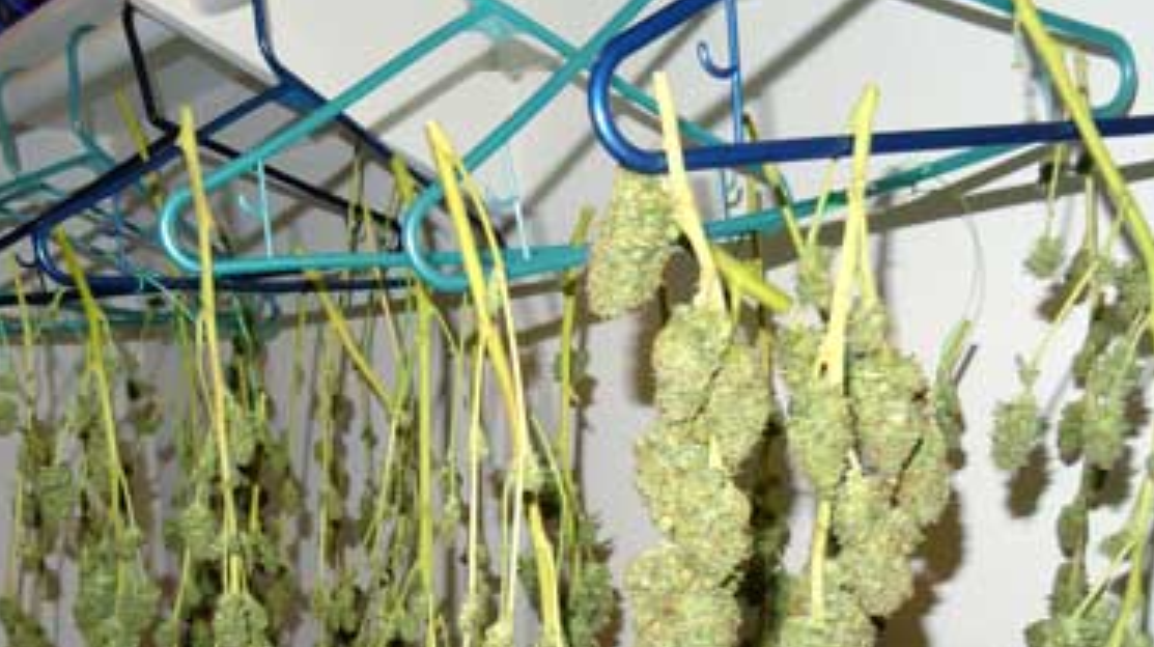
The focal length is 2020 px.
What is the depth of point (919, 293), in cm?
151.6
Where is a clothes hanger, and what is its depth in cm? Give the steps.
Pixel: (219, 147)
Edge pixels: (35, 250), (349, 119)
Size in pixels = √((349 - 35)² + (250 - 119)²) = 340 px
True size ≈ 24.3 cm
Depth = focal length · true size / size in pixels = 2020 · 24.3 / 340 = 144.4 cm
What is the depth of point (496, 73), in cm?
174.7
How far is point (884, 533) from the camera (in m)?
0.923
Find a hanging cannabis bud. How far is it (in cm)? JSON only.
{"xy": [841, 608], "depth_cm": 92.9}
